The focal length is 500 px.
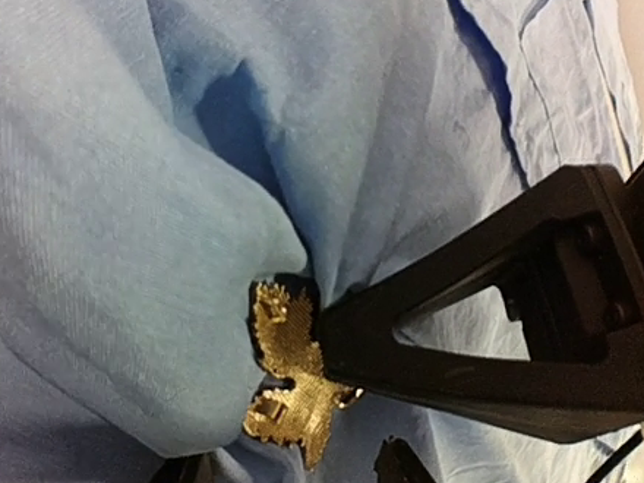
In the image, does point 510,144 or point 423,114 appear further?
point 510,144

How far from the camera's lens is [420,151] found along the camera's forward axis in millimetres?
152

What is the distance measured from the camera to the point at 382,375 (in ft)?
0.337

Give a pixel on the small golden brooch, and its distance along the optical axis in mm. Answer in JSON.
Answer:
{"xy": [293, 372], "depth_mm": 110}

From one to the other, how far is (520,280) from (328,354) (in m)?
0.063

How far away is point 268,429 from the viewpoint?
10.5 cm

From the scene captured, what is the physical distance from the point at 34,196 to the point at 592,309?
11.4cm

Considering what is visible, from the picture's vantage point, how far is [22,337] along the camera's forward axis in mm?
67

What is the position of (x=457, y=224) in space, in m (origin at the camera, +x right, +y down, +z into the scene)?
(0.048, -0.006, 0.172)

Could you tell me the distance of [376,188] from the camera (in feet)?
0.416

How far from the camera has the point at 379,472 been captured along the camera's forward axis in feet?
0.309

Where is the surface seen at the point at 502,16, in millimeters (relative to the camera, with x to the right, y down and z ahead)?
(88, -106, 212)

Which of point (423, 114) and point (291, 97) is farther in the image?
point (423, 114)

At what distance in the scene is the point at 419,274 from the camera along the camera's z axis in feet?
0.367

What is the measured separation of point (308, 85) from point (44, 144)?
0.058 meters

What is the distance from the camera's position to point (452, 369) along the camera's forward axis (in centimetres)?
10.1

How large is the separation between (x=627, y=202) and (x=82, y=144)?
0.121 metres

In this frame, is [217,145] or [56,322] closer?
[56,322]
